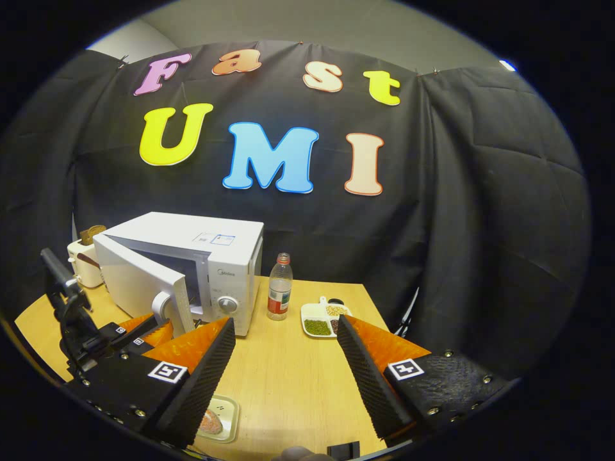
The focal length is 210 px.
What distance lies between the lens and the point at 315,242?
0.78m

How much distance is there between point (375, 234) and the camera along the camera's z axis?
0.79m

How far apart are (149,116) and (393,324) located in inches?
60.87

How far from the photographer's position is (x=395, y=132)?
75.6 cm

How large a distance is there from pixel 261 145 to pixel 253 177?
14.3 centimetres

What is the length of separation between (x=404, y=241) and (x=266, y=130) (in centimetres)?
73.2

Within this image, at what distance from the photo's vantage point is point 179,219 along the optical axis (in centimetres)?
53.1

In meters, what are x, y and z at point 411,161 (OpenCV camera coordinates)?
(0.466, -0.341, 0.776)

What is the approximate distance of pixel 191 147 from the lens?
0.64 metres

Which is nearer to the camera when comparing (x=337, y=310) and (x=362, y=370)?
(x=362, y=370)

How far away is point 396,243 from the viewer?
2.581 ft

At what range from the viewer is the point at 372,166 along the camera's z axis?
2.509 feet

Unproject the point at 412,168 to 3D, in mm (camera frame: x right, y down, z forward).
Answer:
(464, -307, 778)

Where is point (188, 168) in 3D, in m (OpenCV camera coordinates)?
(-0.443, -0.275, 0.654)

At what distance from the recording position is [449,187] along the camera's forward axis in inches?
26.88

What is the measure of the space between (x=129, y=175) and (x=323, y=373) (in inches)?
41.22

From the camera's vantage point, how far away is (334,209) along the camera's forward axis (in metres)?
0.77

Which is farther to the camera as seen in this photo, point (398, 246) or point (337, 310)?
point (398, 246)

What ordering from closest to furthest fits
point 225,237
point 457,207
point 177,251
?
point 177,251
point 225,237
point 457,207

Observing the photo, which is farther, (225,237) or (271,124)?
(271,124)

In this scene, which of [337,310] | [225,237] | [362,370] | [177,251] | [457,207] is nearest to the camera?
[362,370]

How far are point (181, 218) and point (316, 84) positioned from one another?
2.710ft

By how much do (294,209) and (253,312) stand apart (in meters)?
0.43
